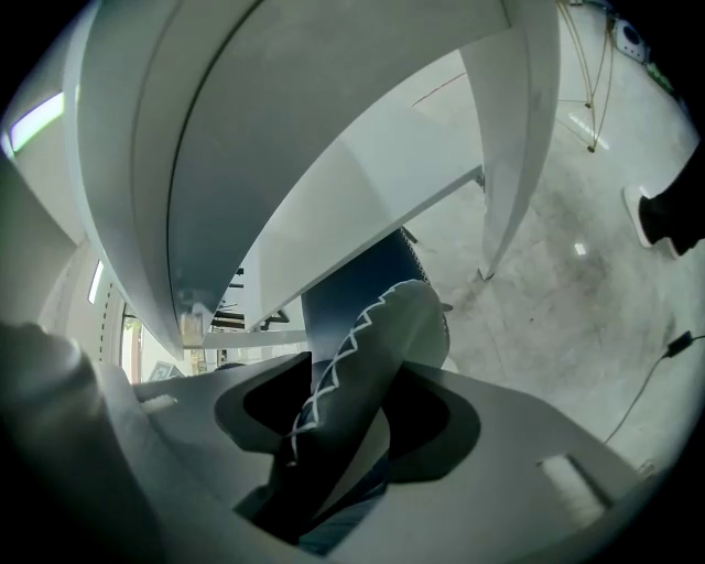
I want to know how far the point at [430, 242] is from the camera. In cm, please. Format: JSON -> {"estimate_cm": 69}
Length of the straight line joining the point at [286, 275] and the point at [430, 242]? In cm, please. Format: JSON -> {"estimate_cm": 63}
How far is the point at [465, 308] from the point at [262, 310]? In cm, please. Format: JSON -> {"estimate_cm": 69}
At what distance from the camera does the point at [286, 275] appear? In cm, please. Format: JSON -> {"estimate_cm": 32}
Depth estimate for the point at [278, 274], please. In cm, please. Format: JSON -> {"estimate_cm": 35}
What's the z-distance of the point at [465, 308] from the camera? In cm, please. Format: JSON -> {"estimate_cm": 57}
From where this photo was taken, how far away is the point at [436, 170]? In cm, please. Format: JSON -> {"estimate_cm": 15}
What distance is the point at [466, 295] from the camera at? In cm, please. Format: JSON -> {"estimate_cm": 57}
